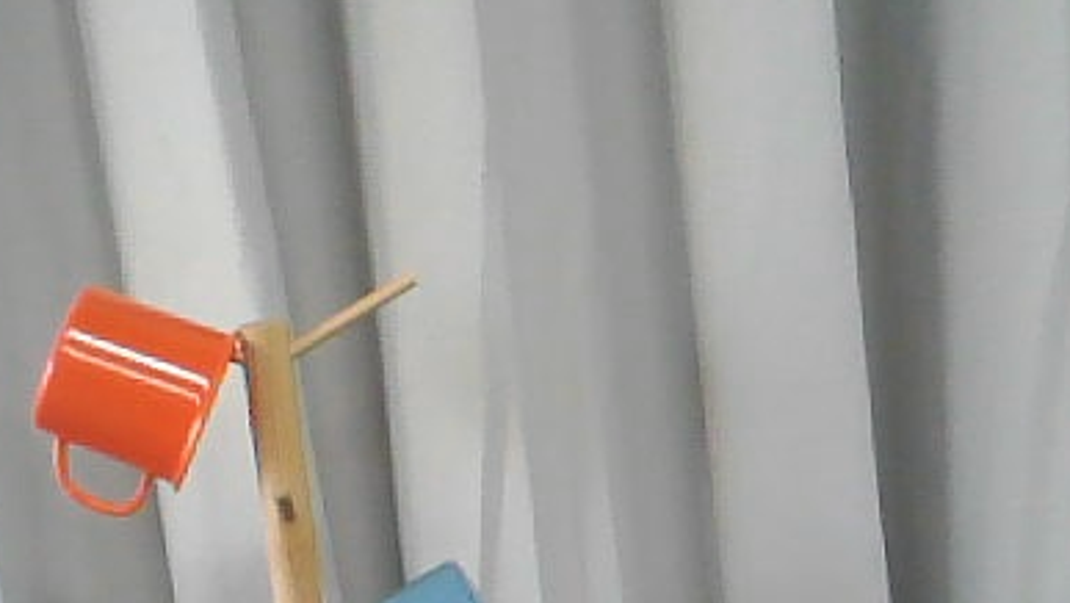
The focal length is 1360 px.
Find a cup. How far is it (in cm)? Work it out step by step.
Pixel: (131, 383)
Opposite edges: (42, 373), (199, 436)
Apparent size = sqrt((199 - 42)^2 + (436 - 373)^2) = 169 px
Physical size: about 7.1 cm
Distance from the camera = focal length * physical size / apparent size = 1360 * 7.1 / 169 = 57.1 cm
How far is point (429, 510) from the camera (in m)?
0.774
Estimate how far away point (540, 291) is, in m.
0.740
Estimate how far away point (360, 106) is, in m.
0.728
